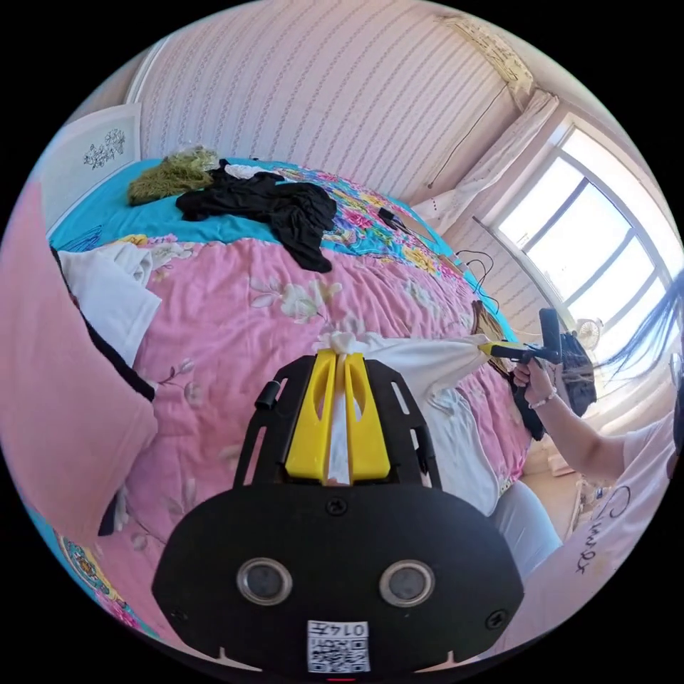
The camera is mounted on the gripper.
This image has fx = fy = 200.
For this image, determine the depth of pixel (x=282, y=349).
39.0 cm
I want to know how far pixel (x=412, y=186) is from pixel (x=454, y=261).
120.6 cm
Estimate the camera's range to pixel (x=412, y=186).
166.8 cm
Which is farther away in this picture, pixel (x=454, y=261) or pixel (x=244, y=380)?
pixel (x=454, y=261)
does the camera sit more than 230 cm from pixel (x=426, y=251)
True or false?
false
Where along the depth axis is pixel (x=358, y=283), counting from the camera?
59.6 cm
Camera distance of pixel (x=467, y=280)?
123.6 cm
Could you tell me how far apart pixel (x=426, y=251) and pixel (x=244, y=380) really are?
128.0 cm
